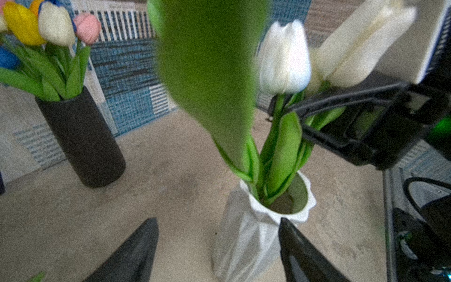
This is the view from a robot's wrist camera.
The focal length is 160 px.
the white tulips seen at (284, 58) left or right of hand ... right
